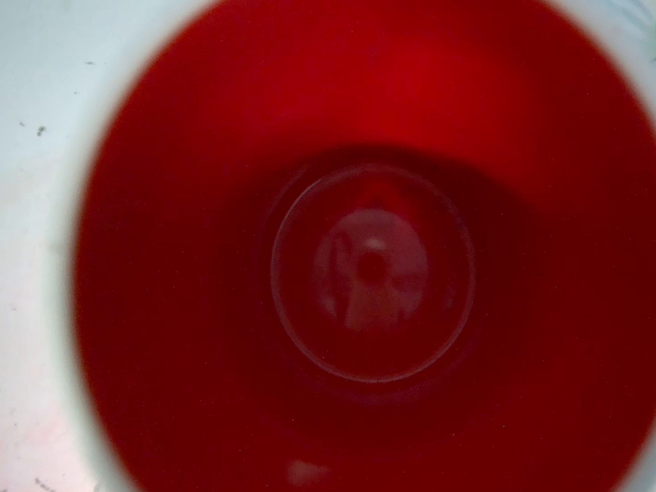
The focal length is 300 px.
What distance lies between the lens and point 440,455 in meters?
0.070

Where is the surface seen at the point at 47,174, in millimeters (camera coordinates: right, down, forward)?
(-122, -29, 153)

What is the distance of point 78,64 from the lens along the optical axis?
0.155 m

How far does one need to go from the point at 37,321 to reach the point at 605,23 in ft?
0.893

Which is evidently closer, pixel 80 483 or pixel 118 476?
pixel 118 476

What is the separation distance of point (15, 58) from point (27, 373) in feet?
0.427

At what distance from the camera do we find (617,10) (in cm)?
11.8

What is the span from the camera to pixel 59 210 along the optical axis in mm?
150

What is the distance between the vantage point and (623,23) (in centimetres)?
11.7

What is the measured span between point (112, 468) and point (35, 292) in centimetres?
13.9

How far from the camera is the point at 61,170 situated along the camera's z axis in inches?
5.98

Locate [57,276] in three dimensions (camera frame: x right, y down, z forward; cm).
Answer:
(-11.8, 1.3, 15.0)

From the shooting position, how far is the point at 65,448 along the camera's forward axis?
14.1 cm

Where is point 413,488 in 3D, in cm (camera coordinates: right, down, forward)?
(2.0, 5.2, 6.5)

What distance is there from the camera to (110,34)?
0.504 feet

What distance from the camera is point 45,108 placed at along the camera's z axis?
0.510ft

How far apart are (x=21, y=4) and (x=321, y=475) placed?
0.222 metres

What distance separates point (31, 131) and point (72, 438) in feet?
0.414

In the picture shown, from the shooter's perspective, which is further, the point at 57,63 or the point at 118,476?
the point at 57,63

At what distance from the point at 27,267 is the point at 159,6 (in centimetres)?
12.2
